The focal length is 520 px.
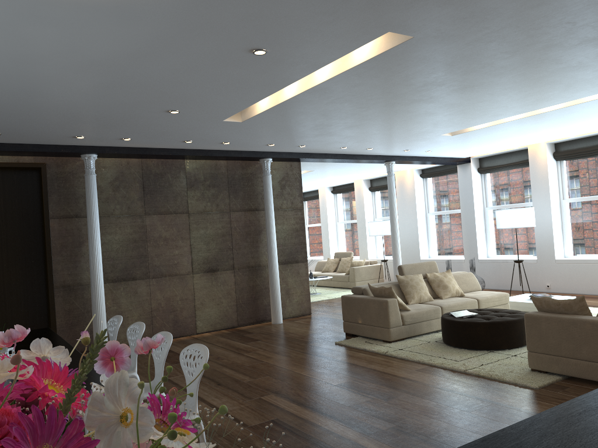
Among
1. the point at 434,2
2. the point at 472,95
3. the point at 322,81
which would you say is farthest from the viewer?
the point at 472,95

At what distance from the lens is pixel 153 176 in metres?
8.27

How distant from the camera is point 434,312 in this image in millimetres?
7199

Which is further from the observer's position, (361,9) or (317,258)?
(317,258)

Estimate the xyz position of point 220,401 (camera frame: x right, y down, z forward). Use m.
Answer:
(-0.74, 1.68, 4.88)

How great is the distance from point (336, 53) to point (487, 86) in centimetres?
223

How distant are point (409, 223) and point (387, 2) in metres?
10.5

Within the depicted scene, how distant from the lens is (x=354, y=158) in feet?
32.8

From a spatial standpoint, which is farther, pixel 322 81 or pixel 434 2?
pixel 322 81

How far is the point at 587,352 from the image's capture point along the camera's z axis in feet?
15.1

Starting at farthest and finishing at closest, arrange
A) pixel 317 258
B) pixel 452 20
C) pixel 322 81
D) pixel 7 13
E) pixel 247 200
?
pixel 317 258, pixel 247 200, pixel 322 81, pixel 452 20, pixel 7 13

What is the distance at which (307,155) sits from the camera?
370 inches

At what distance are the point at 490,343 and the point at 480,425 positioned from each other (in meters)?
2.29

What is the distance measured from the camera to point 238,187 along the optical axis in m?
9.09

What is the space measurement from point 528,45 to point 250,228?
18.8 ft

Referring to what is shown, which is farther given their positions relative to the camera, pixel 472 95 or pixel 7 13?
pixel 472 95

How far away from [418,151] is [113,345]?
10060 mm

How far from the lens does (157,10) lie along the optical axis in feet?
10.7

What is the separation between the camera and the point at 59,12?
3.21 meters

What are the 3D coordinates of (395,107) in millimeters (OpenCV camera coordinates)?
(1184, -1434, 6342)

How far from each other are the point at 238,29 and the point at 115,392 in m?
3.61

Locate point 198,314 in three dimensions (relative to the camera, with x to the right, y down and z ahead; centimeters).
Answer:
(-166, 150, 855)

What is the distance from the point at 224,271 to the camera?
8849 mm
